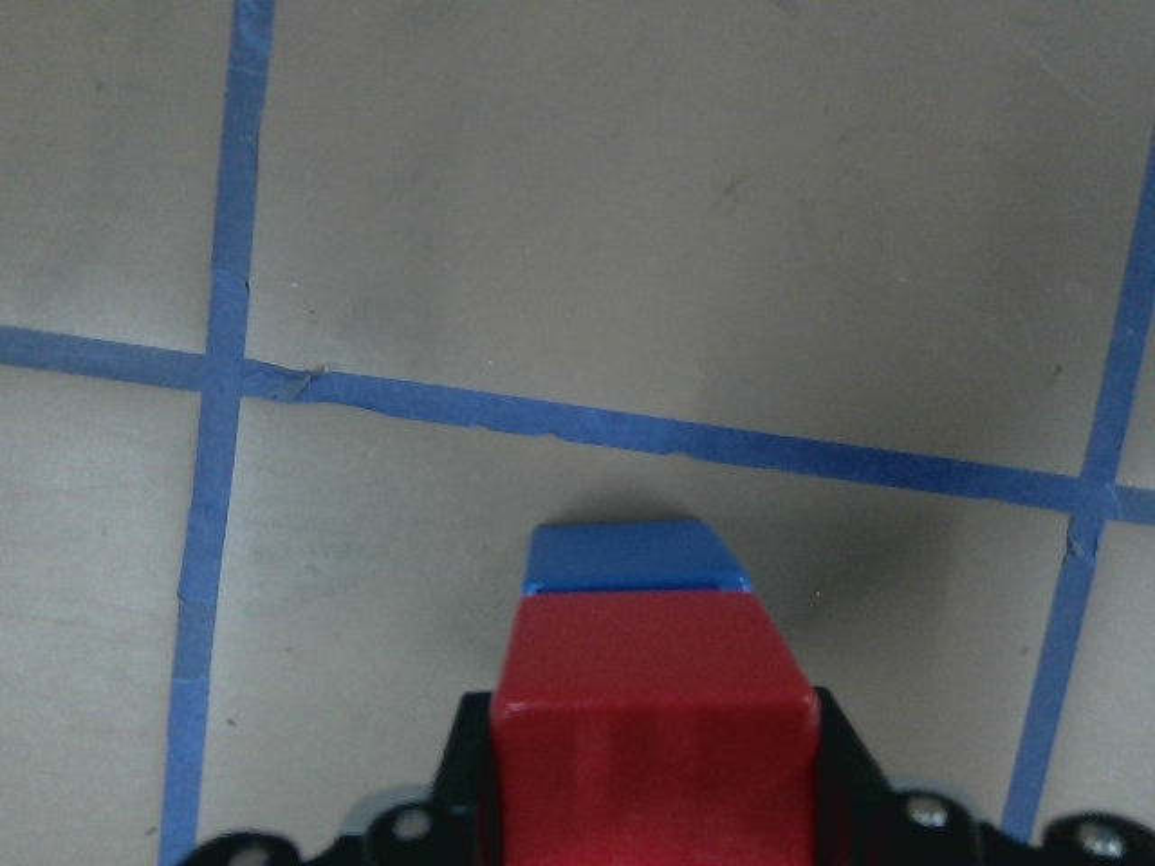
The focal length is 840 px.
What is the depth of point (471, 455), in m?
0.223
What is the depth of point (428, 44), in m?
0.209
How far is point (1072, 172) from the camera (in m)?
0.218
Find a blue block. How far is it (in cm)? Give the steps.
Position in the image: (672, 554)
Opposite edges: (529, 559), (732, 555)
Size in the image = sqrt((732 - 529)^2 + (559 - 555)^2) = 203 px
Actual size ≈ 4.7 cm
Distance = focal length * actual size / size in the image = 840 * 4.7 / 203 = 19.4 cm
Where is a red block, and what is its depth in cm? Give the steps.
Position in the image: (656, 713)
Opposite edges: (493, 728), (818, 728)
Size in the image = 818 - 493 = 325 px
Actual size ≈ 4.9 cm
Distance = focal length * actual size / size in the image = 840 * 4.9 / 325 = 12.7 cm
